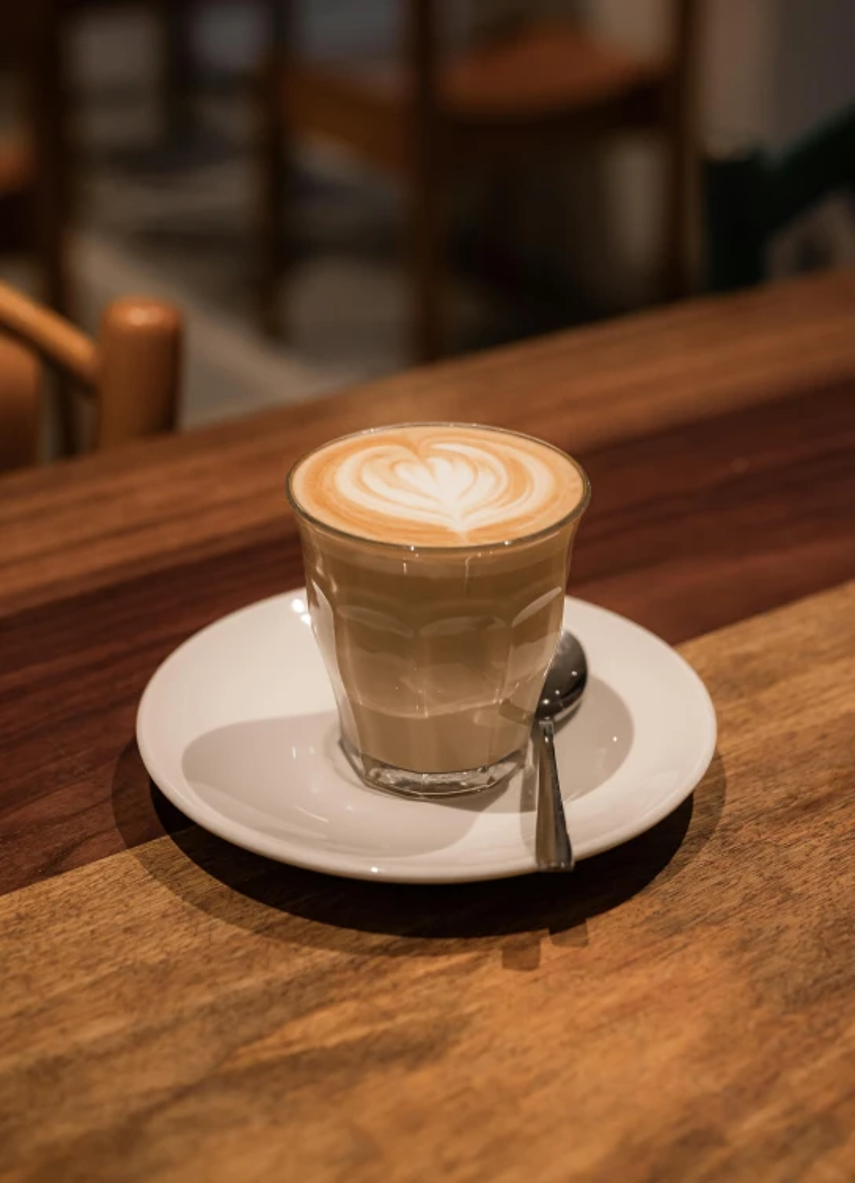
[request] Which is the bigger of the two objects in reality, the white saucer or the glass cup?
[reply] That's the white saucer.
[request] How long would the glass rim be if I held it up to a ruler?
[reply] 3.2 inches.
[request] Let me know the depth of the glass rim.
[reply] 21.3 inches or so.
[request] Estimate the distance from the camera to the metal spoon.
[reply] Depth: 23.7 inches.
